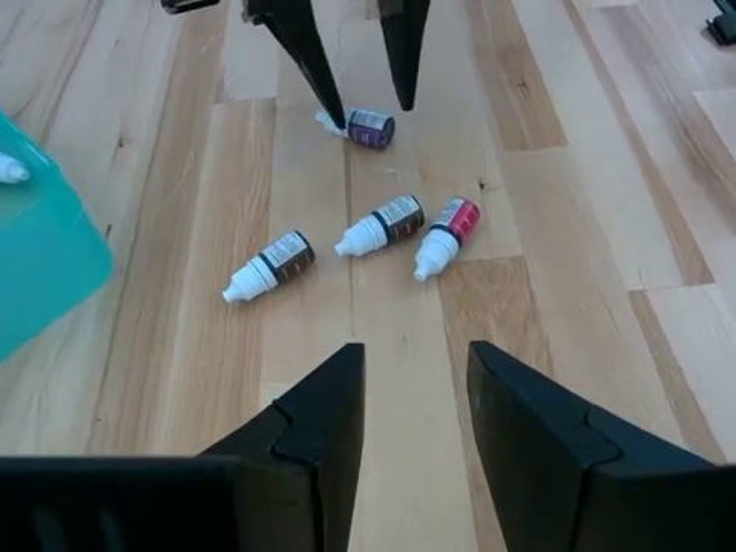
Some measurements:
Prompt: Is the dark label @ (287, 255) beyond where the jaws end up after a 6 cm advance along their pointing direction? Answer yes or no.
Response: yes

Prompt: gripper has to go right for the dark label @ (287, 255)? Answer yes or no.
Response: no

Prompt: What's the distance from my viewpoint to the pink-labelled bottle @ (454, 224)? A rough figure will do.
Response: 25 cm.

Prompt: By how much, and which way, is the pink-labelled bottle @ (454, 224) off to the side of the gripper? A rough figure will do.
Response: I'd say 3 cm right.

